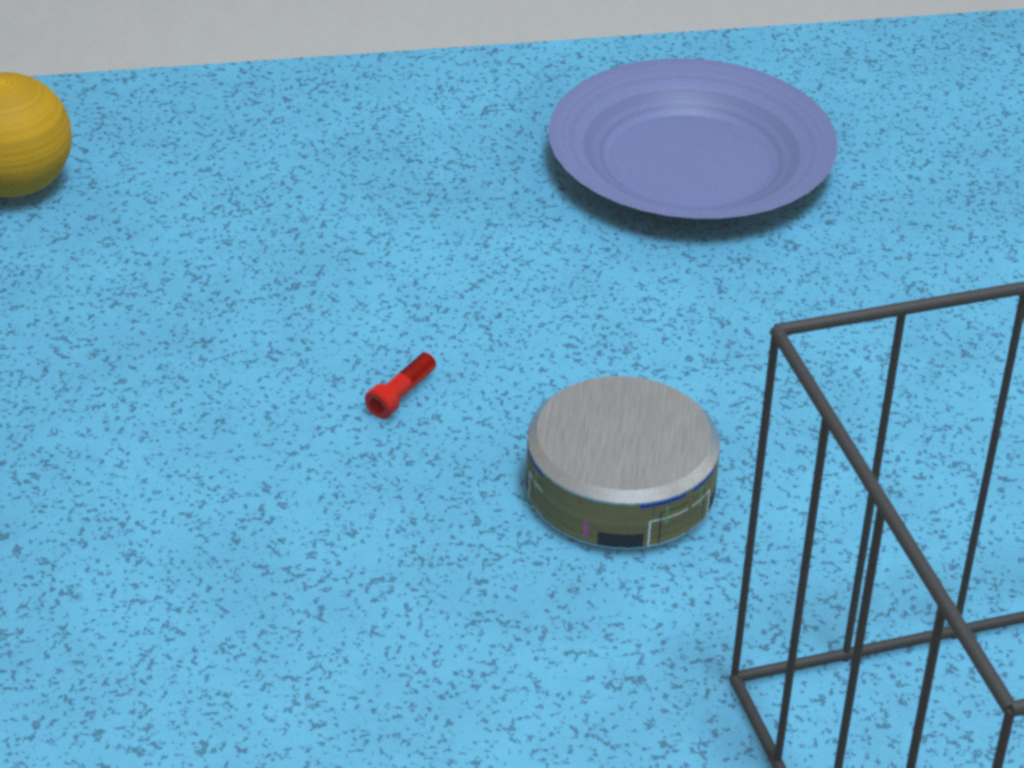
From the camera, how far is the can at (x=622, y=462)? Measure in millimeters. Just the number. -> 998
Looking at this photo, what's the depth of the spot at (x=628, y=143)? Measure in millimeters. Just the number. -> 1246
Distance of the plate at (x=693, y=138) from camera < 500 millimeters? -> no
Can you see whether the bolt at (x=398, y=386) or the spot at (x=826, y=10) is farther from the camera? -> spot at (x=826, y=10)
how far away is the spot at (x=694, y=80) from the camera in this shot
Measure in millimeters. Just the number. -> 1277
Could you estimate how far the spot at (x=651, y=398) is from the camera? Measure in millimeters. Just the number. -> 1032
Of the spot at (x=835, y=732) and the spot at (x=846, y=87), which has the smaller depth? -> spot at (x=835, y=732)
